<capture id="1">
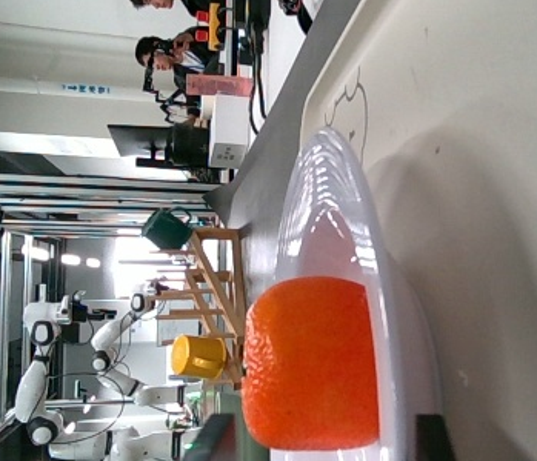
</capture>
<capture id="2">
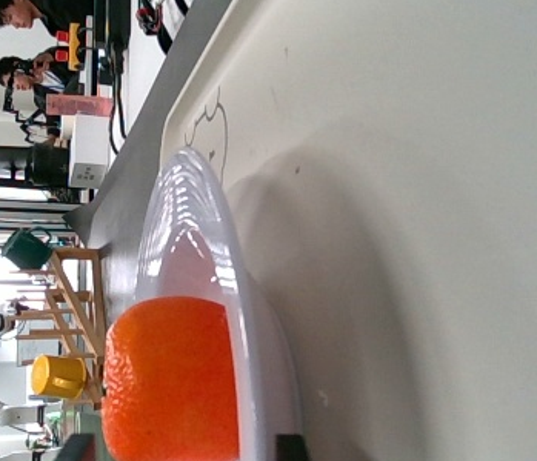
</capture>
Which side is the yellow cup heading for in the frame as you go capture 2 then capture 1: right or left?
Right
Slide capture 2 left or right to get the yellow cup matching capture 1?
Right
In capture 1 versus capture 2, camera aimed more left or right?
Left
